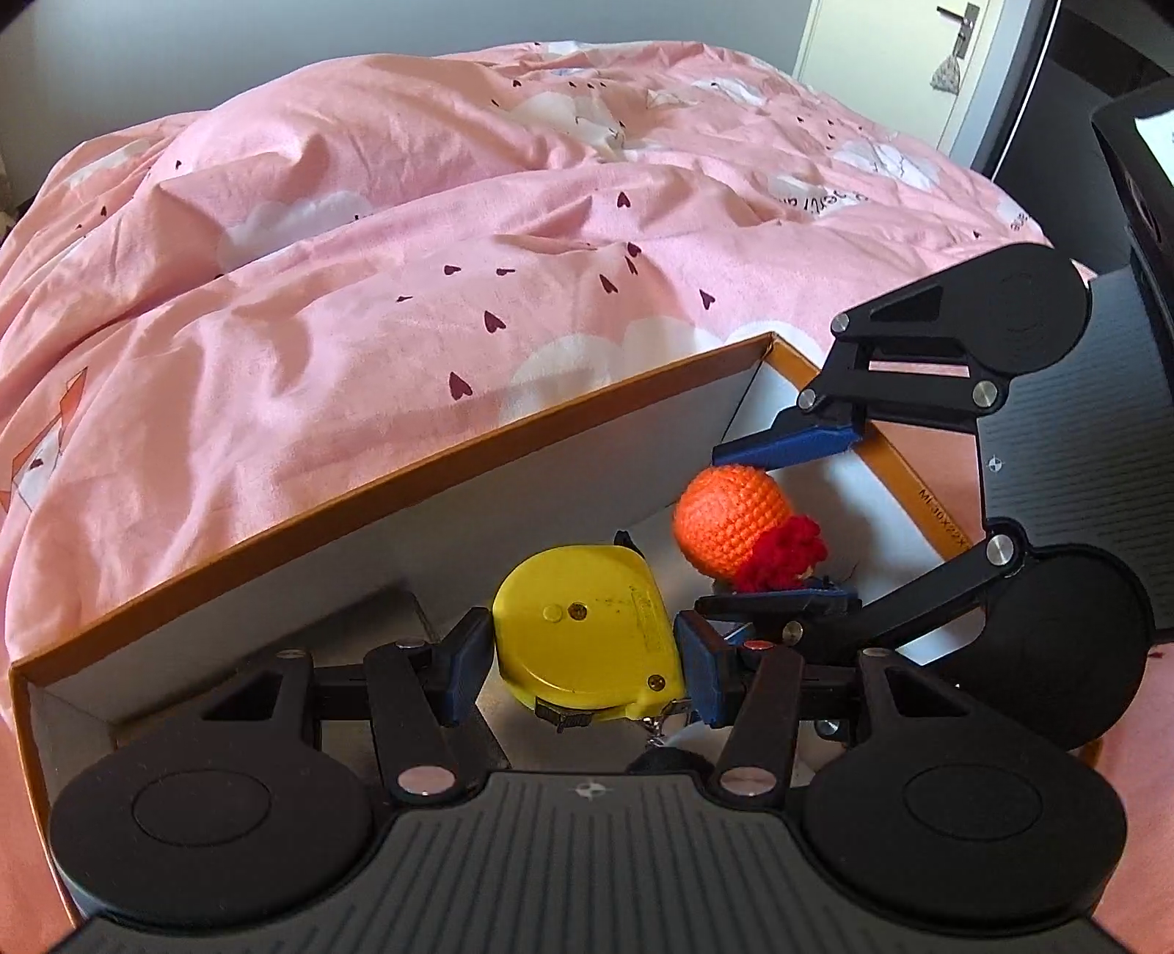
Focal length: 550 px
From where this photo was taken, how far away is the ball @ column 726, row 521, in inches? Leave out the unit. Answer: 7
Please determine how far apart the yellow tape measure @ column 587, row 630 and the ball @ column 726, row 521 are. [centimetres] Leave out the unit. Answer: 6
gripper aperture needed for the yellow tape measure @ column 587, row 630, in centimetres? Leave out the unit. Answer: 5
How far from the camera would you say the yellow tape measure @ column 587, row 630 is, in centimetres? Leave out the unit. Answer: 14
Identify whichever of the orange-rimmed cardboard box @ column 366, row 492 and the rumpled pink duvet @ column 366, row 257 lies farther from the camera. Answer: rumpled pink duvet
